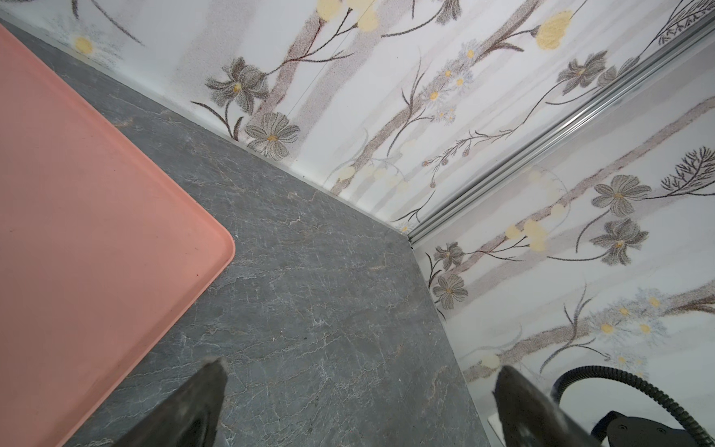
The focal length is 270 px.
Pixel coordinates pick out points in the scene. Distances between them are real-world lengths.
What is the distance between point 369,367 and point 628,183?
0.726 metres

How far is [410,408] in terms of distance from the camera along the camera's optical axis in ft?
1.554

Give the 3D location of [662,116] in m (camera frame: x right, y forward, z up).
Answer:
(0.726, 0.635, 0.239)

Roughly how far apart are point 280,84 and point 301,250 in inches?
11.44

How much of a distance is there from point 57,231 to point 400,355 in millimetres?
515

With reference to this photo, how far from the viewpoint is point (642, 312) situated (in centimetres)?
57.0

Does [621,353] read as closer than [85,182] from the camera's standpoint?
No

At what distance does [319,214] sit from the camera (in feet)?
1.936

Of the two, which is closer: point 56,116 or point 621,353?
point 56,116

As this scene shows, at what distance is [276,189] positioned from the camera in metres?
0.526

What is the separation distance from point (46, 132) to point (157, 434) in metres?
0.381

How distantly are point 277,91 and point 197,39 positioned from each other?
137 mm

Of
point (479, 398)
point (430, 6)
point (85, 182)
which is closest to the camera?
point (85, 182)

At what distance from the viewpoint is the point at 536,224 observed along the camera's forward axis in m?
0.746

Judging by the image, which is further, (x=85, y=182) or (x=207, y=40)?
(x=207, y=40)

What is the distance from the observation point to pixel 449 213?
2.978 feet

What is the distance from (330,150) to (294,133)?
95 mm

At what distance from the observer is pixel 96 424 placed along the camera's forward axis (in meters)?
0.208

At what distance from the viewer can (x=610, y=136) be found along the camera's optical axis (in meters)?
0.692

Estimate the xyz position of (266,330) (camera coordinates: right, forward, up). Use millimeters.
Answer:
(-117, 351, -128)

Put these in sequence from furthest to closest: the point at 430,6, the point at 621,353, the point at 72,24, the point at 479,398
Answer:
the point at 479,398, the point at 621,353, the point at 430,6, the point at 72,24

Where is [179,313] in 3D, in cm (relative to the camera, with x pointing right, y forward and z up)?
(-18.3, 28.3, -8.7)

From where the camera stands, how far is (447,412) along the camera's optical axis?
54.7cm
